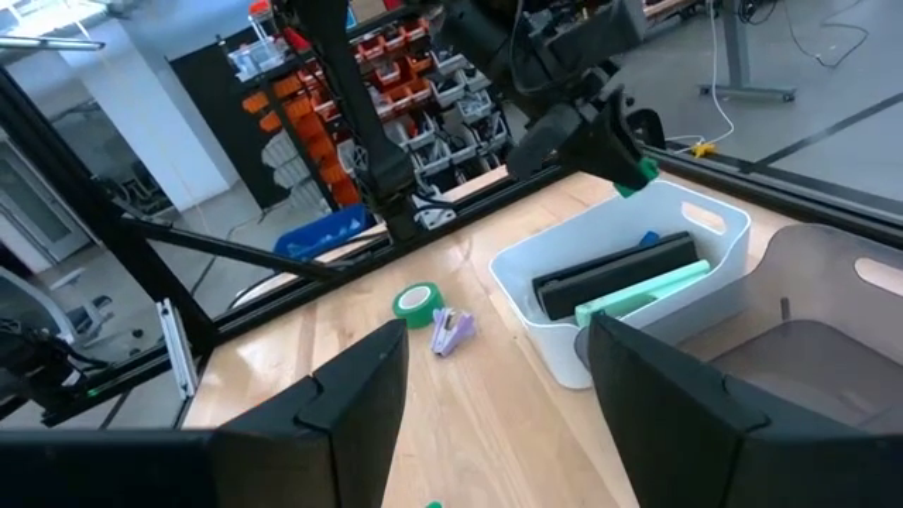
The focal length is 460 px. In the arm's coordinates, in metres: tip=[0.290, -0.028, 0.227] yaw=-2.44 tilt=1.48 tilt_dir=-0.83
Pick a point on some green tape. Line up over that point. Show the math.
Green tape: pixel (418, 301)
Going straight down, the gripper lands: below the picture
Error right in the picture ~ -0.138 m
Error up in the picture ~ 0.379 m
Picture right, in the arm's axes = (cos(yaw), sin(yaw)) = (cos(-2.44), sin(-2.44)) = (-0.764, -0.645)
Picture up, in the arm's axes = (-sin(yaw), cos(yaw)) = (0.645, -0.764)
Move = error right * picture right + error up * picture up = -0.138 * (-0.764, -0.645) + 0.379 * (0.645, -0.764) = (0.350, -0.201) m
Goal = tip + move = (0.290, -0.028) + (0.350, -0.201) = (0.640, -0.229) m
Distance to move = sqrt(0.350**2 + (-0.201)**2) = 0.404 m
Lined up before moving (within 0.02 m)? 0.404 >= 0.02, so no
